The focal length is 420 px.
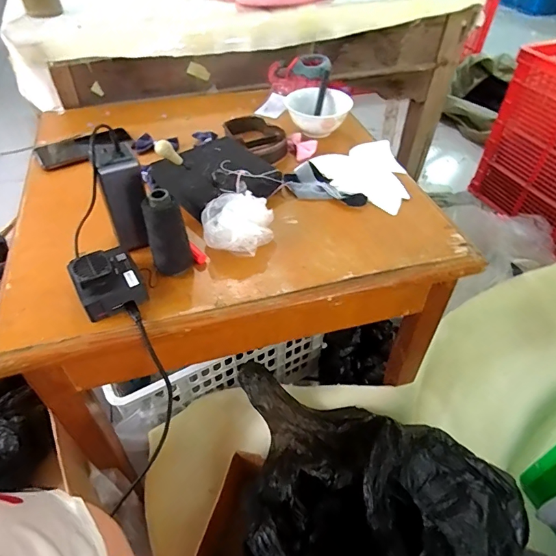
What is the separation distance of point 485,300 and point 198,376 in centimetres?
85.3

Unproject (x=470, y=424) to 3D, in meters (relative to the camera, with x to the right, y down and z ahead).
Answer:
(0.451, 0.344, 0.974)

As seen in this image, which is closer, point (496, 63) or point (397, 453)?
point (397, 453)

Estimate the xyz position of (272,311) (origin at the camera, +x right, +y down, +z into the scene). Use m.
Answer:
(-0.007, 0.042, 0.518)

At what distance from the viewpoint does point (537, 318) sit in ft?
3.977

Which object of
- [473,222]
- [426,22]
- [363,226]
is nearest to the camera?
[363,226]

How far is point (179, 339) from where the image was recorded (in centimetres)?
50.3

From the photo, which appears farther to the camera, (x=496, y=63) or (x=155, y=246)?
(x=496, y=63)

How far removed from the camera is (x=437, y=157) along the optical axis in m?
2.624

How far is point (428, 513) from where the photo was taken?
66.0 centimetres

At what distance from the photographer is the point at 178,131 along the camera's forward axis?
0.813 meters

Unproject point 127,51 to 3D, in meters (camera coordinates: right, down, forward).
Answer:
(-0.306, -0.462, 0.847)

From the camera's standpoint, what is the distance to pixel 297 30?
36.18 inches

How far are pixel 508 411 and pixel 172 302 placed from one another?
0.890 m

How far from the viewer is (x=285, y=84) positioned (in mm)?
897

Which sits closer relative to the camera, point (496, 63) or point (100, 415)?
point (100, 415)

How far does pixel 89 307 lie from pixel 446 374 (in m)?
0.932

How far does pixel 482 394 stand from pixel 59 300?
0.985 m

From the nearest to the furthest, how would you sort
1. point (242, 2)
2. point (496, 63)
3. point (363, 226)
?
1. point (363, 226)
2. point (242, 2)
3. point (496, 63)

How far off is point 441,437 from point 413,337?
0.786 feet

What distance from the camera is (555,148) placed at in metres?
1.367

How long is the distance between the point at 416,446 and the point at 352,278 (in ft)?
1.414

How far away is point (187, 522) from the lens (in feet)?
2.724
